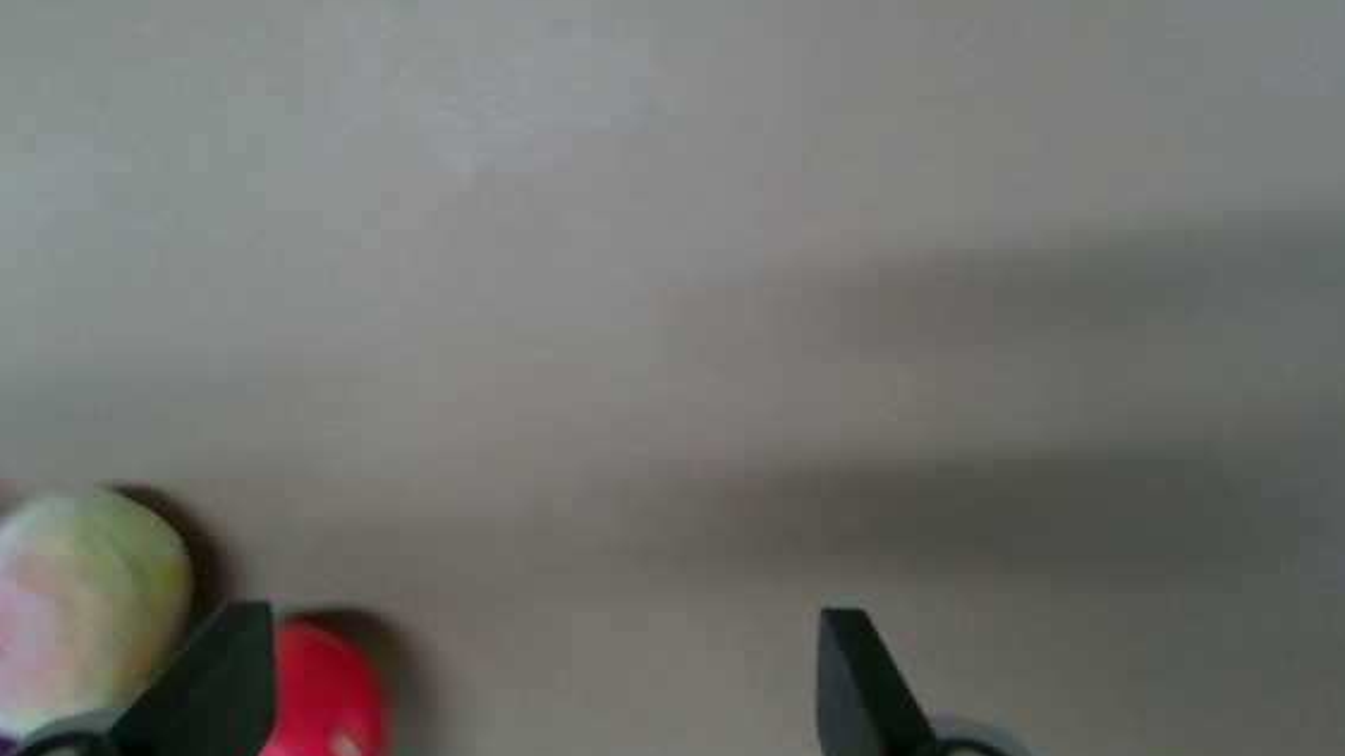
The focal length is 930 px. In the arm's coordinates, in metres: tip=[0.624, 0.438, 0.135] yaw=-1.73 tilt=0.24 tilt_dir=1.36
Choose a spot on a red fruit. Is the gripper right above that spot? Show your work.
Red fruit: at (312, 745)
Going straight down, the gripper lands at: (679, 430)
Error right in the picture ~ -0.106 m
Error up in the picture ~ -0.090 m
Picture right, in the arm's axes = (cos(yaw), sin(yaw)) = (cos(-1.73), sin(-1.73)) = (-0.159, -0.987)
Picture up, in the arm's axes = (-sin(yaw), cos(yaw)) = (0.987, -0.159)
Move = error right * picture right + error up * picture up = -0.106 * (-0.159, -0.987) + (-0.090) * (0.987, -0.159) = (-0.072, 0.119) m
Target = tip + move = (0.624, 0.438) + (-0.072, 0.119) = (0.552, 0.557) m
Length of the move = sqrt((-0.072)**2 + 0.119**2) = 0.139 m
Lined up (within 0.02 m)? 0.139 >= 0.02, so no
